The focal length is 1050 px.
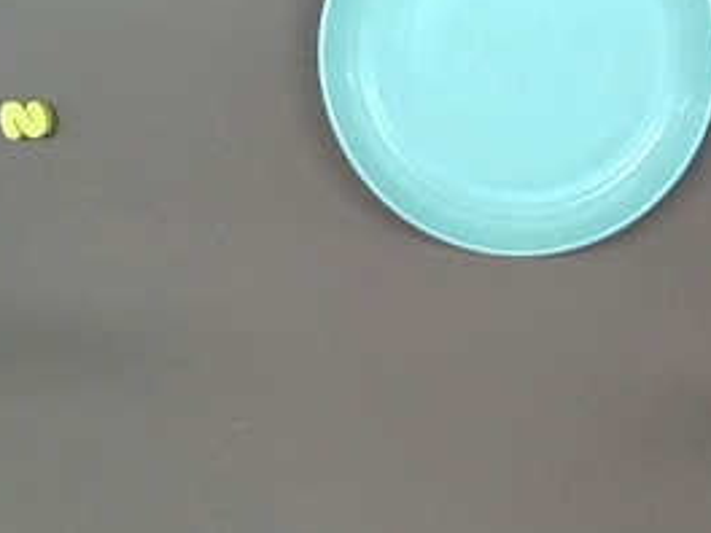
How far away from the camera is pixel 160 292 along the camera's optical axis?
1.976 feet

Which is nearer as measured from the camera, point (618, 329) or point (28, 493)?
point (618, 329)

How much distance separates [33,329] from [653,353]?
346mm

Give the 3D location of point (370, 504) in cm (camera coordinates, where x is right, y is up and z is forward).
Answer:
(1.0, -13.8, 61.3)

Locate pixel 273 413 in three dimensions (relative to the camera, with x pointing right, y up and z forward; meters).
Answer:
(-0.044, -0.083, 0.609)

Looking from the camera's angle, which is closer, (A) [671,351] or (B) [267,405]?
(A) [671,351]

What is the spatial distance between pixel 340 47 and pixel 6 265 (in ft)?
0.750

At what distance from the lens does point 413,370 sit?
0.587 meters

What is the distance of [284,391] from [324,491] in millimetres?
64

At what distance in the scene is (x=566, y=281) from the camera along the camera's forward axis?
1.829 ft

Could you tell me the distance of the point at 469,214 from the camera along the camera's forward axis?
54.7 centimetres

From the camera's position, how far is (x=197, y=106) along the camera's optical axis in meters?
0.571

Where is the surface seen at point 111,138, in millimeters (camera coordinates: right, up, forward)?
(-127, 68, 584)

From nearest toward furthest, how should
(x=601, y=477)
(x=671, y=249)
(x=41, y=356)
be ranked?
(x=671, y=249) < (x=601, y=477) < (x=41, y=356)

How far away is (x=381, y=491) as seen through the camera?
610 millimetres

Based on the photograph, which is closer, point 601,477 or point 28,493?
point 601,477

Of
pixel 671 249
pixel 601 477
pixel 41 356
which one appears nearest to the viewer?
pixel 671 249

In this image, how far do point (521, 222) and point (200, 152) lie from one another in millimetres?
175

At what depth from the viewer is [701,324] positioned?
549 mm

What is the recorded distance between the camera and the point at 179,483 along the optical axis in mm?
632

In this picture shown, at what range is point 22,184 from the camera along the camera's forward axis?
1.969 ft

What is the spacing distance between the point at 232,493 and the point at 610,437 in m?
0.221

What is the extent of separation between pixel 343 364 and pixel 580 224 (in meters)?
0.156
